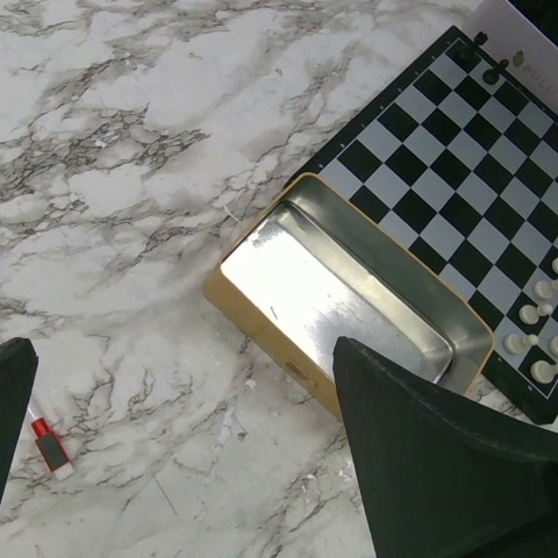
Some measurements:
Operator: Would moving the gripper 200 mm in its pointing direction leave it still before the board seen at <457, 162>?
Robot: Yes
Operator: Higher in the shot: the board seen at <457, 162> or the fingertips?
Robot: The board seen at <457, 162>
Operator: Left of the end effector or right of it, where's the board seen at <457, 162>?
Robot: Right
